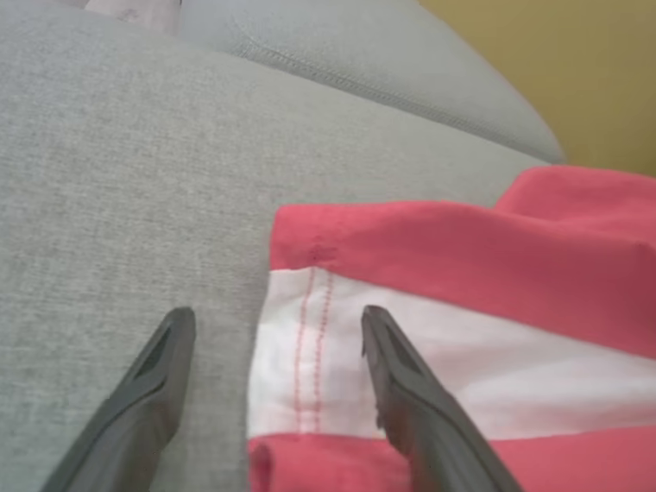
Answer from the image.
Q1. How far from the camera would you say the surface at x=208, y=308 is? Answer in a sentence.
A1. The surface at x=208, y=308 appears at a camera distance of 4.4 inches.

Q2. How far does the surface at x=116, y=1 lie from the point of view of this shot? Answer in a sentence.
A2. From the viewpoint of this photo, the surface at x=116, y=1 is 50.1 inches away.

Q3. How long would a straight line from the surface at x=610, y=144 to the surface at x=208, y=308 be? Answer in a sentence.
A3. As the crow flies, the surface at x=610, y=144 to the surface at x=208, y=308 is 30.1 inches.

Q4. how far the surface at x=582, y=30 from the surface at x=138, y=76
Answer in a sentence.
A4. The straight-line distance between the surface at x=582, y=30 and the surface at x=138, y=76 is 32.7 inches.

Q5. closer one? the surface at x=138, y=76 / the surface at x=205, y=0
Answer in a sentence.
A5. Looking at the surface at x=138, y=76 and the surface at x=205, y=0, what sits nearer the lens is the surface at x=138, y=76.

